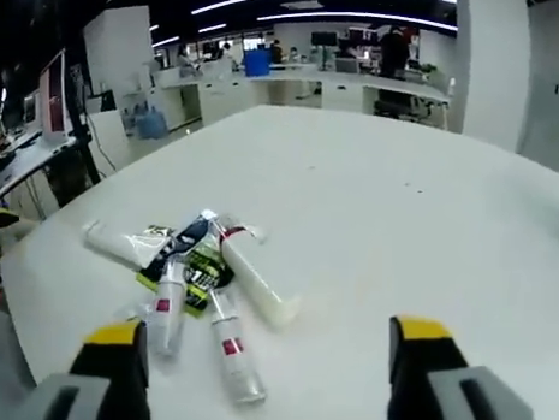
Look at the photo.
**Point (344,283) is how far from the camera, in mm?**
272 millimeters

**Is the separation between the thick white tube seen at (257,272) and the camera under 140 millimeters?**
no

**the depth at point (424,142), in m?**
0.661 meters

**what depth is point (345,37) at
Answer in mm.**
4136 millimeters

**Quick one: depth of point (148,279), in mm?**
279 millimeters

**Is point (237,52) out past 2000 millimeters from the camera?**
yes

